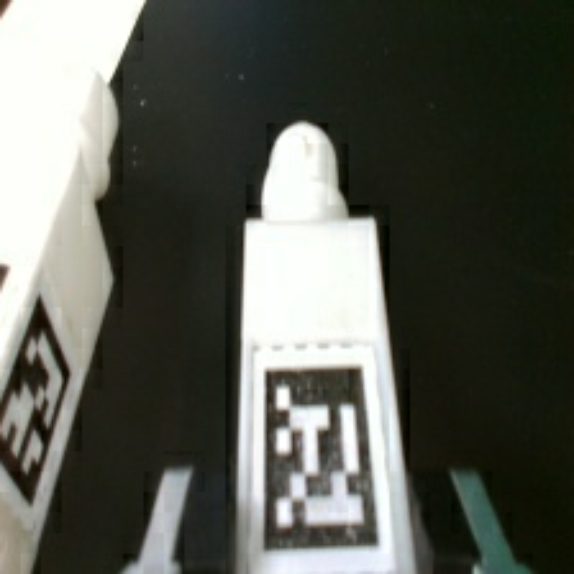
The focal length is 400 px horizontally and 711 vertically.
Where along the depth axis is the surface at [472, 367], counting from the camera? 12.0 centimeters
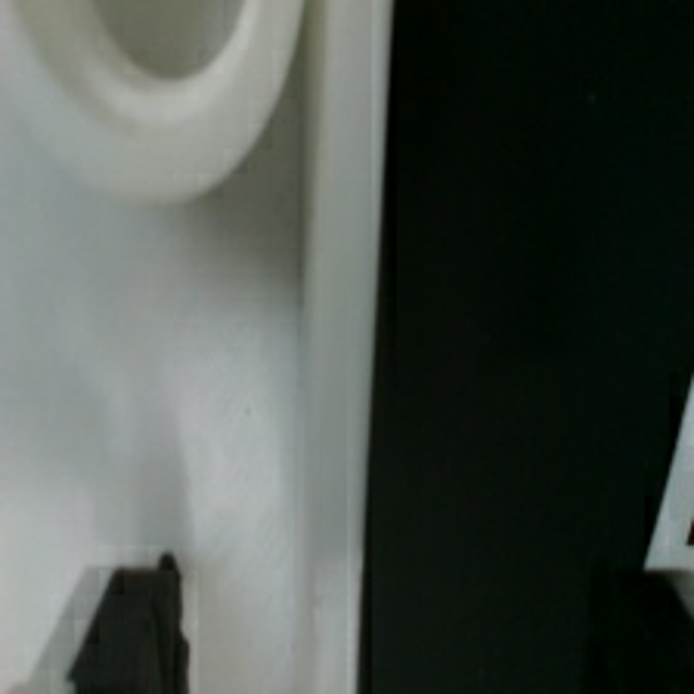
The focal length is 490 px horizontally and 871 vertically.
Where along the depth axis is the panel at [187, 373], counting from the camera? 8.8 centimeters
